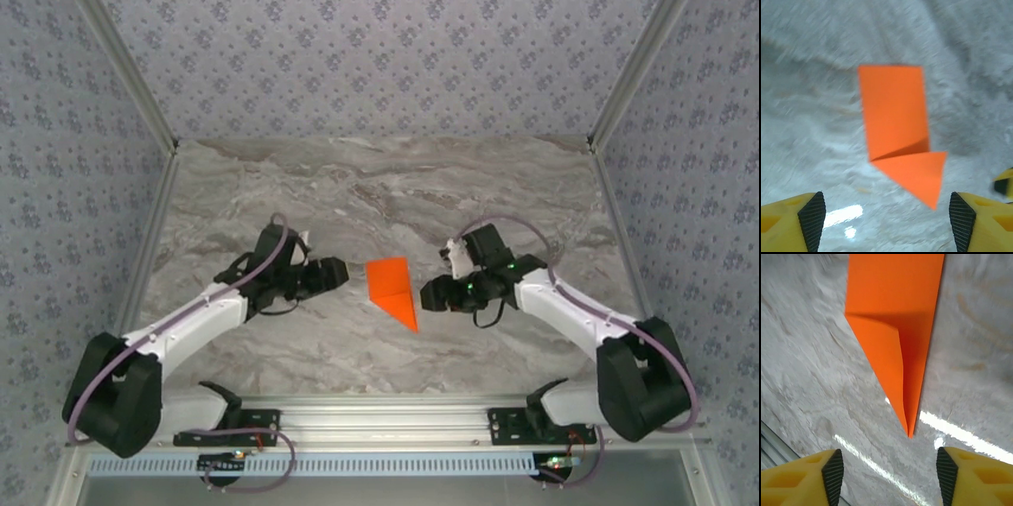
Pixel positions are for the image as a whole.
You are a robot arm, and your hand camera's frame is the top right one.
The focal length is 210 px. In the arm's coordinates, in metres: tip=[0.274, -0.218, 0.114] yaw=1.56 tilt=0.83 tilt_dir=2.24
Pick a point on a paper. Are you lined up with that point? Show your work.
Paper: pixel (897, 126)
Spot straight below the gripper: (807, 171)
Offset right in the picture ≈ 0.102 m
Offset up in the picture ≈ 0.039 m
Picture right, in the arm's axes = (cos(yaw), sin(yaw)) = (cos(1.56), sin(1.56)) = (0.011, 1.000)
Picture up, in the arm's axes = (-sin(yaw), cos(yaw)) = (-1.000, 0.011)
Move = offset right * picture right + offset up * picture up = 0.102 * (0.011, 1.000) + 0.039 * (-1.000, 0.011) = (-0.038, 0.102) m
Target = tip + move = (0.274, -0.218) + (-0.038, 0.102) = (0.236, -0.116) m
Distance to move = sqrt((-0.038)^2 + 0.102^2) = 0.109 m
Lined up (within 0.02 m)? 0.109 >= 0.02, so no
